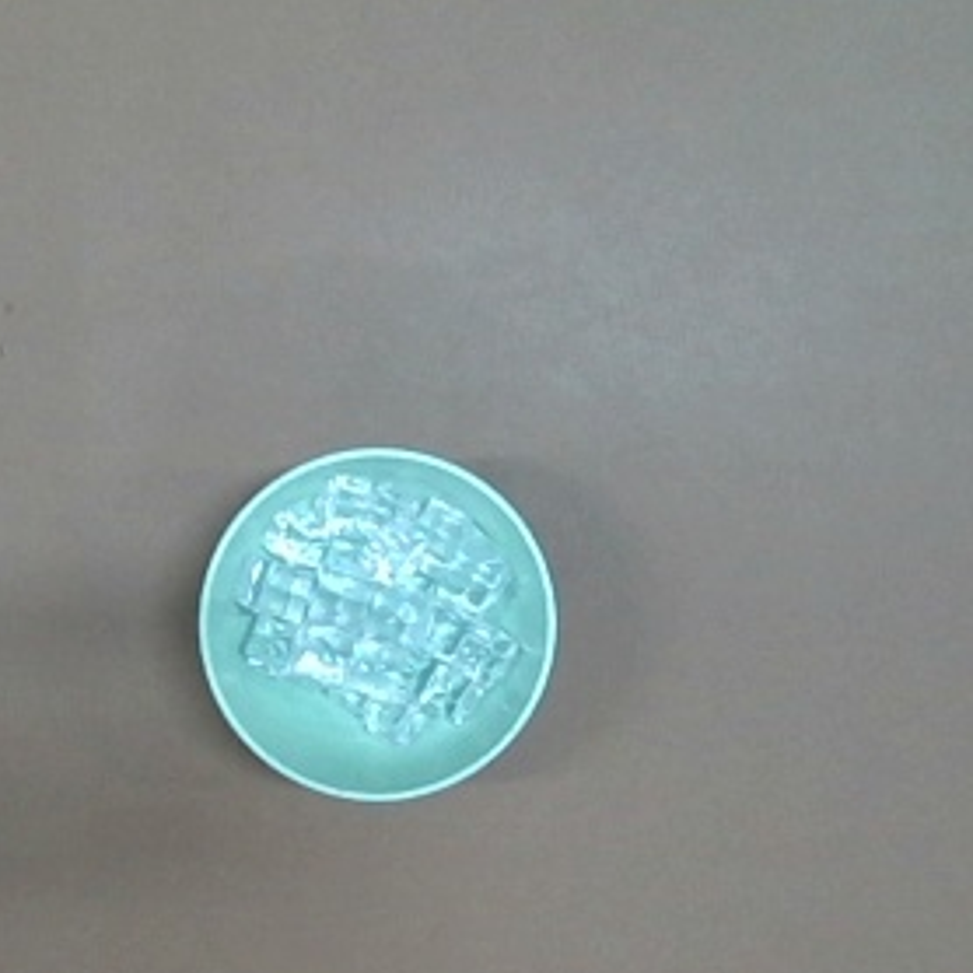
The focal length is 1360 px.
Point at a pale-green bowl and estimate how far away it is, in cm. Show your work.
Position in the image: (239, 691)
Opposite edges: (197, 624), (558, 624)
Apparent size = 558 - 197 = 361 px
Real size ≈ 14.0 cm
Distance = focal length · real size / apparent size = 1360 · 14.0 / 361 = 52.7 cm
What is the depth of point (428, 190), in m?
0.54
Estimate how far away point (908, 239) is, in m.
0.53
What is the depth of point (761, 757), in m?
0.57
